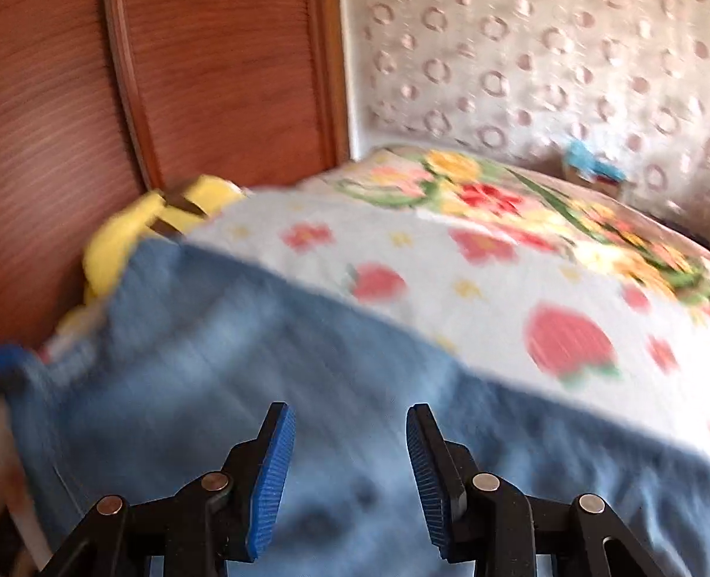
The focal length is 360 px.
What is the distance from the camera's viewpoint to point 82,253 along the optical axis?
2.201 feet

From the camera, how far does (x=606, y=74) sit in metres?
1.24

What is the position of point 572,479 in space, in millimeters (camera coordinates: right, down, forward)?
(121, 101, 153)

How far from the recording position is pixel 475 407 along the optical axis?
0.20 m

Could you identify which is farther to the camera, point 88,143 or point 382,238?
point 88,143

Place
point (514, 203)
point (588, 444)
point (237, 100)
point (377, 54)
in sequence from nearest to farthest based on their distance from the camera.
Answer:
point (588, 444) < point (237, 100) < point (514, 203) < point (377, 54)

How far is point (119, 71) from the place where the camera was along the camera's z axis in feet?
1.88

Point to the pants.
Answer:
(328,391)

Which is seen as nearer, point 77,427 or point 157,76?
point 77,427

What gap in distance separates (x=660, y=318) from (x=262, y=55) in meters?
1.11

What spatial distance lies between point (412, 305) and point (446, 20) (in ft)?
6.45

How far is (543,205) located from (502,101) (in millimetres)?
928

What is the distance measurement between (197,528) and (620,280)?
371 millimetres

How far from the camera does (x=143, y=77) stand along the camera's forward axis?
632 millimetres

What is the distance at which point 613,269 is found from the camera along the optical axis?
32.58 inches

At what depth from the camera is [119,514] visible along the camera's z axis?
57 millimetres

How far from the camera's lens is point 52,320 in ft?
2.07

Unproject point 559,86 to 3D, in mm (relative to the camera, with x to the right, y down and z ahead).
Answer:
(1024, -1053, 1430)
